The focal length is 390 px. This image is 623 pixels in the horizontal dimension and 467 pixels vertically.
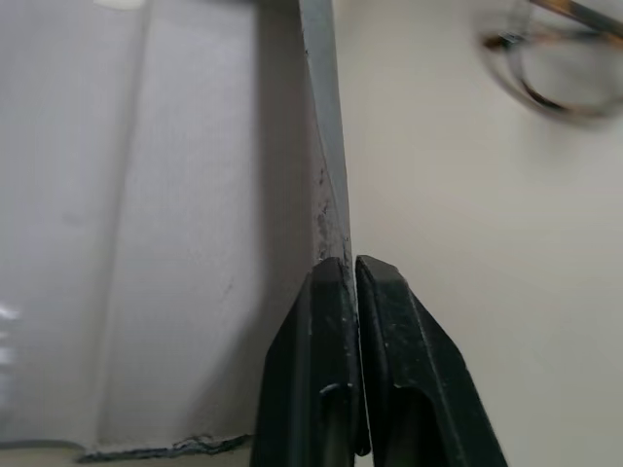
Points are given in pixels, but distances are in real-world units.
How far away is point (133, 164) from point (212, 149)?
26 millimetres

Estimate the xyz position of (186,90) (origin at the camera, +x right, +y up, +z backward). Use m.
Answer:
(-0.046, 0.052, -0.139)

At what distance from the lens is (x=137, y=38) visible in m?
0.152

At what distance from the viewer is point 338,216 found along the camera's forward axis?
94mm

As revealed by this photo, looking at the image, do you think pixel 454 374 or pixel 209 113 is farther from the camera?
pixel 209 113

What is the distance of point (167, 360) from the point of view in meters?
0.091

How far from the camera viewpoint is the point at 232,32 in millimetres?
150

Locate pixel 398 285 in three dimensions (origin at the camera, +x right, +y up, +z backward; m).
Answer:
(0.017, -0.010, -0.076)

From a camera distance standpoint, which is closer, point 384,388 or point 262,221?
point 384,388

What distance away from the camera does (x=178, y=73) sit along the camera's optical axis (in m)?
0.143

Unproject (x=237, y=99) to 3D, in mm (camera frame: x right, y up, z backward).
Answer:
(-27, 48, -136)

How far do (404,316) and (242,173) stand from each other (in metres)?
0.074

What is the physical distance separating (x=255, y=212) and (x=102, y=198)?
5.0 cm

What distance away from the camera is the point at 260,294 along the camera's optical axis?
0.328 feet

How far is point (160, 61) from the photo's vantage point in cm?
14.6

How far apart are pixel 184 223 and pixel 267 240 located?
26 millimetres

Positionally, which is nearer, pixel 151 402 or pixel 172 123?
pixel 151 402

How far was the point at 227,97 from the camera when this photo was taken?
137 mm

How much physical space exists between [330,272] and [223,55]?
107mm

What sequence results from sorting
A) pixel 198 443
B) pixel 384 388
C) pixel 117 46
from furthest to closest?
1. pixel 117 46
2. pixel 198 443
3. pixel 384 388

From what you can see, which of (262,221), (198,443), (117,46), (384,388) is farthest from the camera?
(117,46)

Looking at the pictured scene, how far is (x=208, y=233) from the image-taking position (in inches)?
4.36
